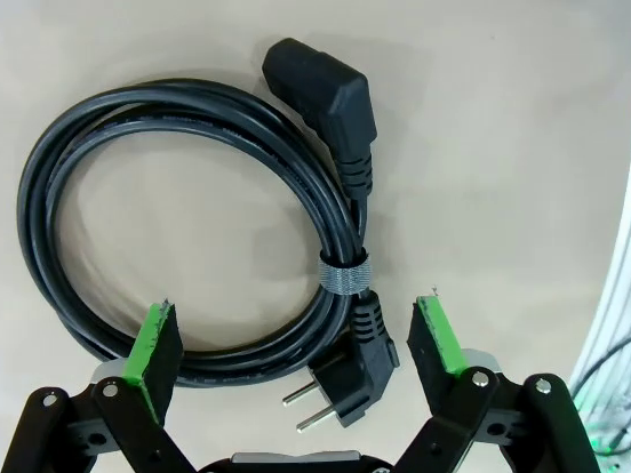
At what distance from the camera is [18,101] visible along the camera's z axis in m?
0.143

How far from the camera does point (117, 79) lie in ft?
0.471

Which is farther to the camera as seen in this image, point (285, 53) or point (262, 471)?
point (285, 53)

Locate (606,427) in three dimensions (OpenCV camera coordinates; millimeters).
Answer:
(427, 276, 450)

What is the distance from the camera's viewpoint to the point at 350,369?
0.576 ft

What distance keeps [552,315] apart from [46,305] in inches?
10.67

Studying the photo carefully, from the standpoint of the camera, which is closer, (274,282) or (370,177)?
(370,177)

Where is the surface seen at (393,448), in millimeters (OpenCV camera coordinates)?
(50, 133, 234)

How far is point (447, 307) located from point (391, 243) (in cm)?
4.6

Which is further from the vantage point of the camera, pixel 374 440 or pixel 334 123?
pixel 374 440

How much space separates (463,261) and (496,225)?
0.87 inches

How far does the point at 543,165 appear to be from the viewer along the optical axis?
0.162 meters

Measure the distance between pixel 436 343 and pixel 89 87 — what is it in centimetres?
16.0

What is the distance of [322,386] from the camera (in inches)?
6.91

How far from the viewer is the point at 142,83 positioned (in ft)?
0.439

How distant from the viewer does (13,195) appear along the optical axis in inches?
6.35

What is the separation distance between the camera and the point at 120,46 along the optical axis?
13.8 cm

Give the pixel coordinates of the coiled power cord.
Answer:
(329,223)
